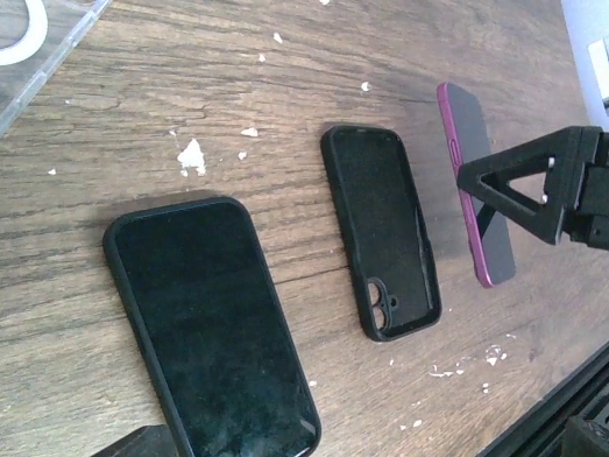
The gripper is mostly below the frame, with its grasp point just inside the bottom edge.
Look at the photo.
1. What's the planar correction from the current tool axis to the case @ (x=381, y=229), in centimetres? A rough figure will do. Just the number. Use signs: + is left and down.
(-1, 3)
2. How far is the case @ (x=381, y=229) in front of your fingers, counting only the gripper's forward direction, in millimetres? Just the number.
243
